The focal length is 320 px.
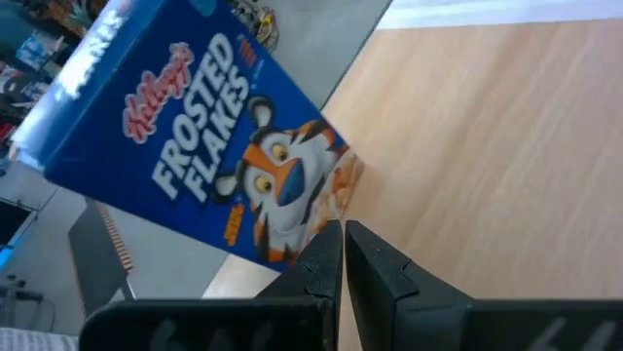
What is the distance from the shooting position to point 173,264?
185.9 centimetres

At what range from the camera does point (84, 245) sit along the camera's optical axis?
2681 mm

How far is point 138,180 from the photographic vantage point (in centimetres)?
9.8

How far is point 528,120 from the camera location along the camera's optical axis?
0.137 m

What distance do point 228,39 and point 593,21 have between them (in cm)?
16.1

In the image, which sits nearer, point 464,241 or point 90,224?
point 464,241

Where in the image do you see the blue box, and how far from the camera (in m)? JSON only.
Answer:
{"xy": [203, 146], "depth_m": 0.108}

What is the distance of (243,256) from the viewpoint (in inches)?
5.07

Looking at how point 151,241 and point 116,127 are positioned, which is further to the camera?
point 151,241

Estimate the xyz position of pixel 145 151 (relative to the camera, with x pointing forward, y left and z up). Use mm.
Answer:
(97, 52, 8)

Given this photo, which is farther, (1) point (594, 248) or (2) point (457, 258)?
(2) point (457, 258)

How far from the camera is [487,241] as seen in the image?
0.407 ft

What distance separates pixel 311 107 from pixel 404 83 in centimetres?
8.0

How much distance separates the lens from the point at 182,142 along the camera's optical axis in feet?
0.339

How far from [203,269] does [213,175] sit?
5.707 ft

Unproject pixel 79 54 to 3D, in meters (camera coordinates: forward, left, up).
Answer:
(0.091, 0.069, 0.036)

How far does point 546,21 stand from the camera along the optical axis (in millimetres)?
154

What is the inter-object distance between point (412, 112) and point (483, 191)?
0.200ft
